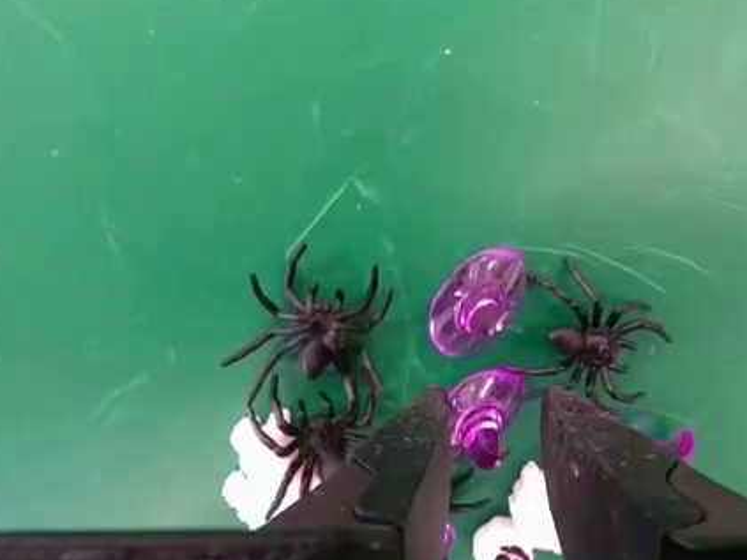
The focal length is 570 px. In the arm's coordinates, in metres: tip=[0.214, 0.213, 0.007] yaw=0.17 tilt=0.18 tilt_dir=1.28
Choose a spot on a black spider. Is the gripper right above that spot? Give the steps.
Black spider: pixel (590, 343)
Going straight down, the gripper lands at: (489, 394)
Error right in the picture: about 0.021 m
Error up in the picture: about 0.010 m
Picture right, in the arm's axes = (cos(yaw), sin(yaw)) = (cos(0.17), sin(0.17)) = (0.986, 0.169)
Picture up, in the arm's axes = (-sin(yaw), cos(yaw)) = (-0.169, 0.986)
Move = error right * picture right + error up * picture up = 0.021 * (0.986, 0.169) + 0.010 * (-0.169, 0.986) = (0.019, 0.013) m
New position = tip + move = (0.214, 0.213) + (0.019, 0.013) = (0.233, 0.226) m
Length of the move = sqrt(0.019^2 + 0.013^2) = 0.023 m
Lined up (within 0.02 m)? 0.023 >= 0.02, so no
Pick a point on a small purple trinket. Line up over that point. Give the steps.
Small purple trinket: pixel (477, 299)
Going straight down, the gripper lands at: (489, 394)
Error right in the picture: about -0.003 m
Error up in the picture: about 0.020 m
Picture right, in the arm's axes = (cos(yaw), sin(yaw)) = (cos(0.17), sin(0.17)) = (0.986, 0.169)
Picture up, in the arm's axes = (-sin(yaw), cos(yaw)) = (-0.169, 0.986)
Move = error right * picture right + error up * picture up = -0.003 * (0.986, 0.169) + 0.020 * (-0.169, 0.986) = (-0.006, 0.019) m
New position = tip + move = (0.214, 0.213) + (-0.006, 0.019) = (0.208, 0.232) m
Length of the move = sqrt((-0.006)^2 + 0.019^2) = 0.01992 m
Lined up before moving (within 0.02 m)? 0.01992 < 0.02, so yes
